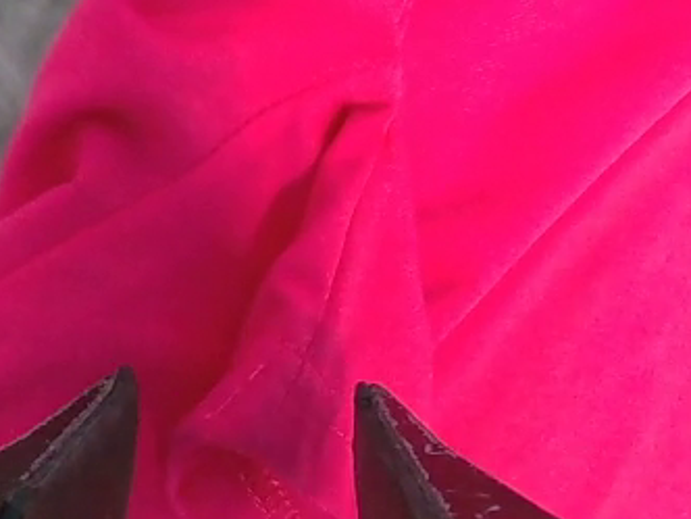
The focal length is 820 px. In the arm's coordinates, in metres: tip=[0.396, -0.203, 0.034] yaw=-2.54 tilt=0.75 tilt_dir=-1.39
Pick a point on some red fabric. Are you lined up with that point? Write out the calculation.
Red fabric: at (517, 109)
Going straight down, the gripper lands at: (242, 397)
Offset right in the picture ≈ 0.069 m
Offset up in the picture ≈ 0.053 m
Picture right, in the arm's axes = (cos(yaw), sin(yaw)) = (cos(-2.54), sin(-2.54)) = (-0.824, -0.566)
Picture up, in the arm's axes = (-sin(yaw), cos(yaw)) = (0.566, -0.824)
Move = offset right × picture right + offset up × picture up = 0.069 × (-0.824, -0.566) + 0.053 × (0.566, -0.824) = (-0.027, -0.083) m
Target = tip + move = (0.396, -0.203) + (-0.027, -0.083) = (0.369, -0.286) m
Distance to move = √((-0.027)² + (-0.083)²) = 0.087 m
Lined up (within 0.02 m)? 0.087 ≥ 0.02, so no
